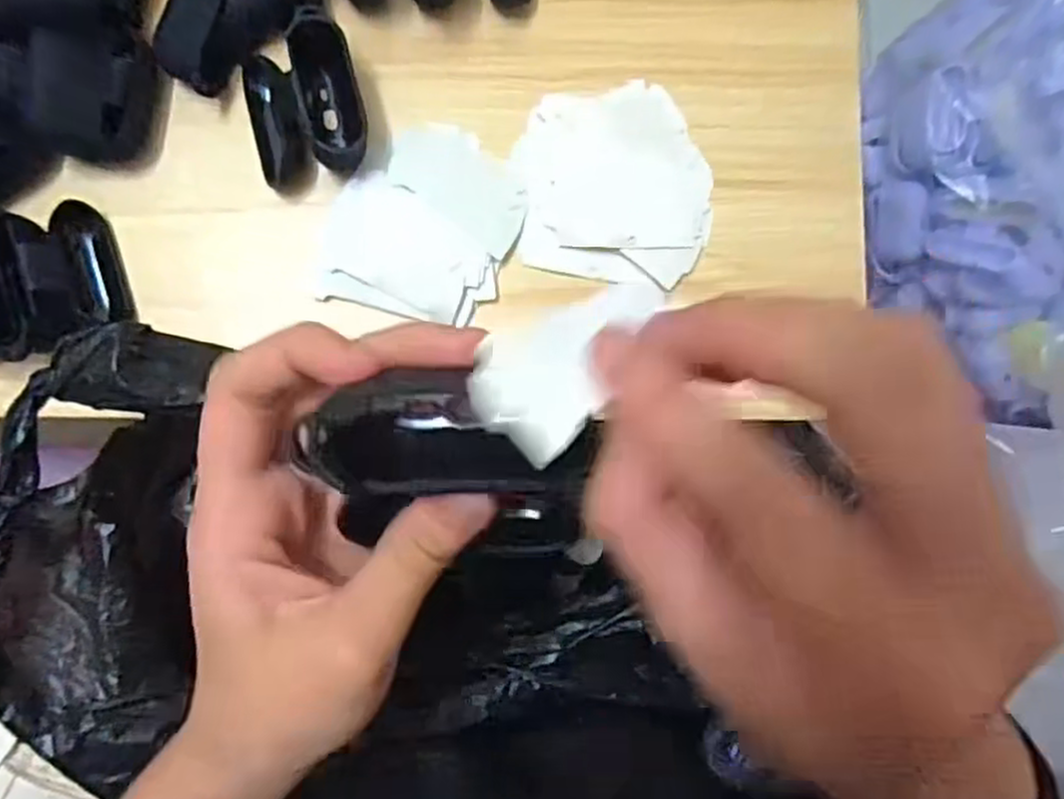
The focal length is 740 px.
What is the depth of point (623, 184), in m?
0.366
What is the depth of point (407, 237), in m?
0.357
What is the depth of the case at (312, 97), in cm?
34.9
